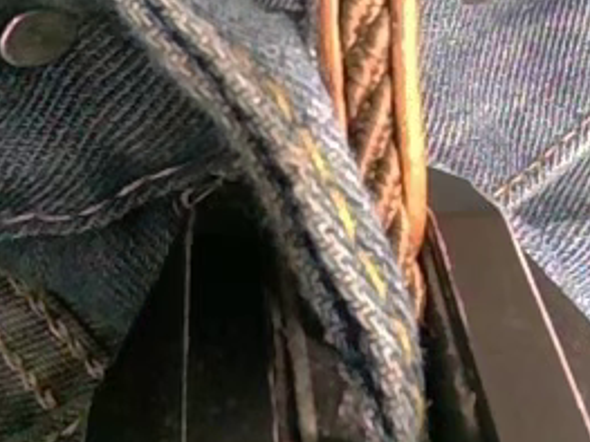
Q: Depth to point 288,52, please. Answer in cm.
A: 7 cm.
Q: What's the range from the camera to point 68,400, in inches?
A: 4 in, roughly.
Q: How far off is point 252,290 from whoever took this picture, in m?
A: I'd estimate 0.07 m.
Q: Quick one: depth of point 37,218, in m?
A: It's about 0.09 m away.
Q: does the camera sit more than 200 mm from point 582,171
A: No.
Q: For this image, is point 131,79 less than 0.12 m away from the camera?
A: Yes.
